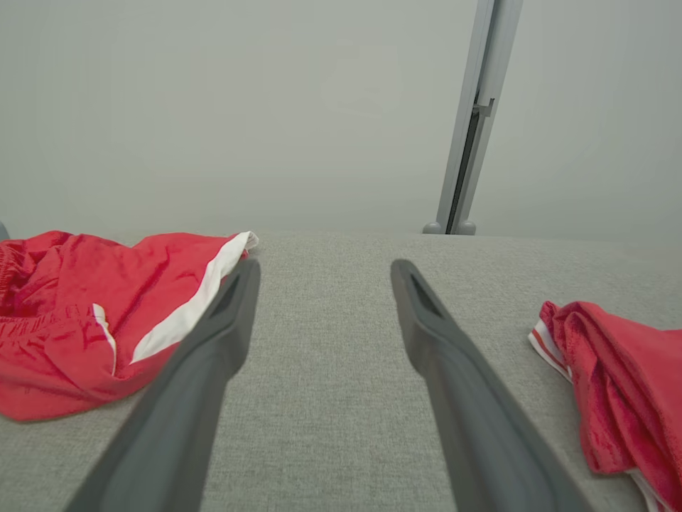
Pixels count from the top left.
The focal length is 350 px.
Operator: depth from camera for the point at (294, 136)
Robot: about 722 millimeters
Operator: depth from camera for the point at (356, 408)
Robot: about 215 millimeters
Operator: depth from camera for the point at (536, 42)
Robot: about 650 millimeters
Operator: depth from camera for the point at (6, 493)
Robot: about 162 millimeters
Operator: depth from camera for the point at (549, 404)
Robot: about 220 millimeters
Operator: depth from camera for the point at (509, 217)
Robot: about 829 millimeters
